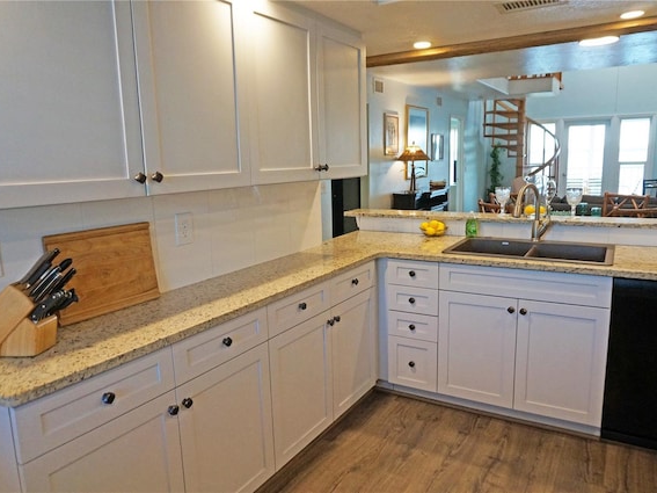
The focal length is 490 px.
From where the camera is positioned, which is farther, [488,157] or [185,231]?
[488,157]

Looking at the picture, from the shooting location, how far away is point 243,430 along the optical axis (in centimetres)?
193

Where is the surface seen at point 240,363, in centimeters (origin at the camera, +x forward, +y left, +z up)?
(189, 34, -45)

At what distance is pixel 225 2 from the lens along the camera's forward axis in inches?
77.8

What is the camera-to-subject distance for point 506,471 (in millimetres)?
2258

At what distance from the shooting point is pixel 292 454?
2.23 metres

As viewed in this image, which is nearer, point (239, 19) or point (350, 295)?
point (239, 19)

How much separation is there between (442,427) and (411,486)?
0.52 meters

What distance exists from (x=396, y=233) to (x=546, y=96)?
8083 mm

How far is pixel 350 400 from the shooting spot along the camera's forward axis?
2.67m

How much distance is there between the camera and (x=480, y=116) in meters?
10.2

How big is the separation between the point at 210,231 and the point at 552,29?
2467 mm

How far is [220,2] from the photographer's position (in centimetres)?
196

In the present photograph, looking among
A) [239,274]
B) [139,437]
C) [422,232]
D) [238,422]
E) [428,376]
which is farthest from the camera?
[422,232]

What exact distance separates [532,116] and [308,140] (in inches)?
368

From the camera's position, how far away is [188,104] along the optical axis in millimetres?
1854

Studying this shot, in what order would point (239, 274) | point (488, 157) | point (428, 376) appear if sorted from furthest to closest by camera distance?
point (488, 157)
point (428, 376)
point (239, 274)

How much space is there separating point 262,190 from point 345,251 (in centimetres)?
63

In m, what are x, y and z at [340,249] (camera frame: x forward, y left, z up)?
(2.94, -0.07, -0.02)

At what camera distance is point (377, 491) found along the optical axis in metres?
2.16

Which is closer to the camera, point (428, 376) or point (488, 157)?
point (428, 376)

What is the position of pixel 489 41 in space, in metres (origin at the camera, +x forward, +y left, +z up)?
(3.26, -1.08, 1.37)

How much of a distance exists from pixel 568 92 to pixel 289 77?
930cm
